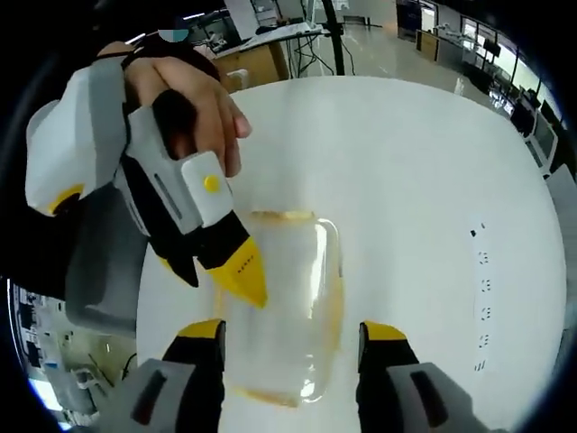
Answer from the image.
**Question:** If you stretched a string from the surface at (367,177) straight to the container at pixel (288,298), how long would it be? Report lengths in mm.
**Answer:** 206 mm

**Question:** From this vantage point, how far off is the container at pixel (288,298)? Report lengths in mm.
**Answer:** 222 mm

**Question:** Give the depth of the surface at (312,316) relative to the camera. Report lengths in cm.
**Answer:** 20.8 cm

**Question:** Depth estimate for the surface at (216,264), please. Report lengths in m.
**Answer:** 0.093 m

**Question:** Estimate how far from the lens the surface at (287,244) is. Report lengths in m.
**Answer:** 0.249 m

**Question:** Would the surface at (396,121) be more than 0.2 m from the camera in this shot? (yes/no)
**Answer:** yes

